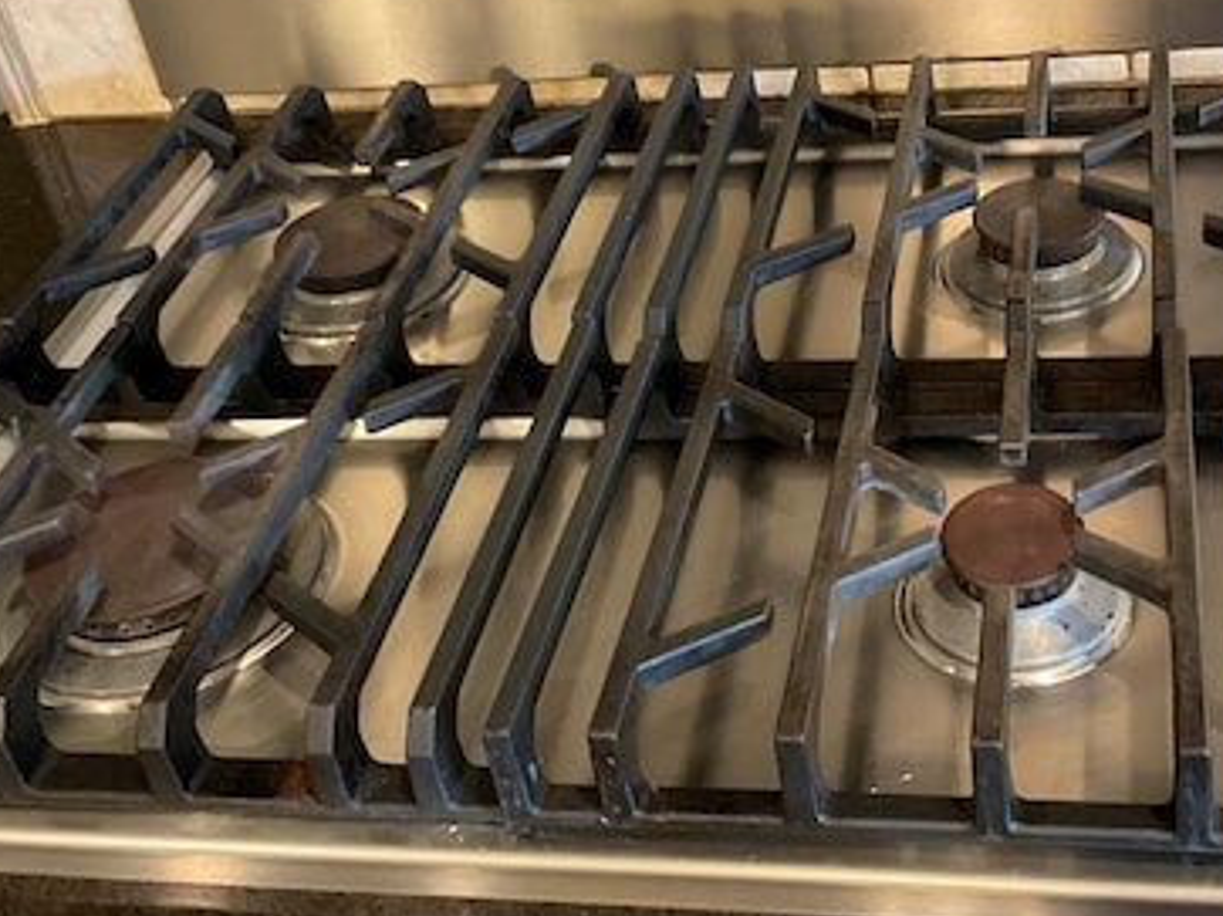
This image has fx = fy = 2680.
Question: Depth of the burner cap at pixel (130, 556) from the viewer? A rough figure will do.
Answer: approx. 987 mm

Question: Depth of the point at (481, 11) from the viewer? A rough figure will do.
Answer: approx. 1298 mm

Question: Depth of the burner ring at pixel (153, 610) from the viewer? A rough figure will do.
Answer: approx. 969 mm

Question: Depth of the point at (795, 49) from the viewer? A rough figure will do.
Answer: approx. 1278 mm

Question: Depth of the point at (552, 11) from the viewer? A rough figure will do.
Answer: approx. 1290 mm

Question: Depth of the point at (258, 711) from the viewer? A rough figure will do.
Answer: approx. 954 mm

Question: How far would I have to move to get from the burner cap at pixel (130, 556) to the burner ring at pixel (153, 610) in a straight line? A rough figure will do.
Answer: approx. 28 mm

Question: Based on this photo, what's the distance between the point at (552, 11) and the point at (795, 49)? A rough figure will do.
Answer: approx. 119 mm

